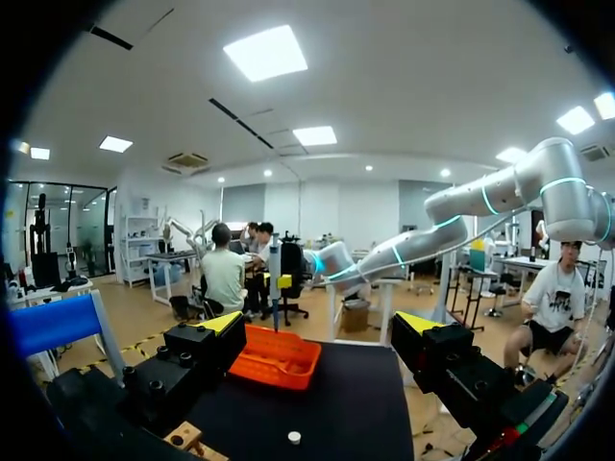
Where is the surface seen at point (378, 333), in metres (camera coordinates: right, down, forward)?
(0.700, 1.067, 2.087)

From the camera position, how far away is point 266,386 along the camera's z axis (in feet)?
1.292

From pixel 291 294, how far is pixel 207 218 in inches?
184.40

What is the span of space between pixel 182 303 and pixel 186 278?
232.9 cm

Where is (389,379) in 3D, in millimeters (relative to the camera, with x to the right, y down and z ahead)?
(188, 361, 413)

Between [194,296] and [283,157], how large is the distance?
298.0 centimetres

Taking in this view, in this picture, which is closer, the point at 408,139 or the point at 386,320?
the point at 386,320

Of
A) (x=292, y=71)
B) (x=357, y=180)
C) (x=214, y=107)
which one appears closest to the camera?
(x=292, y=71)

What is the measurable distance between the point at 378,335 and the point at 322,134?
2.832 meters

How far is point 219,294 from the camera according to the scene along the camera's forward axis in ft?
4.963

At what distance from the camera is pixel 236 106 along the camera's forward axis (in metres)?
1.920

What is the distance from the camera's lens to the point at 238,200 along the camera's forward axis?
5870 mm

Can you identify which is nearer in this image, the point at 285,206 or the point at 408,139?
the point at 408,139

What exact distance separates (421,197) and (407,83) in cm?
391.0

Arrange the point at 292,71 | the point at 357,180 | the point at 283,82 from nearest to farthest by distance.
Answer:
the point at 292,71
the point at 283,82
the point at 357,180

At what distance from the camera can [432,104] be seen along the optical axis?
67.93 inches

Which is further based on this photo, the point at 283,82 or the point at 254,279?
the point at 254,279

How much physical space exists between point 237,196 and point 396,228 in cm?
470.0

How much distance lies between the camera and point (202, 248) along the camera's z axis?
2.575 m

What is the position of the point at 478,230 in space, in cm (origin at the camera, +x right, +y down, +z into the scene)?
(451.9, -26.5, 441.2)

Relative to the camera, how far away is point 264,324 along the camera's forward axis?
2290 mm

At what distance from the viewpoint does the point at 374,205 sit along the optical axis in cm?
511.2

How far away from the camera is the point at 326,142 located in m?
3.079
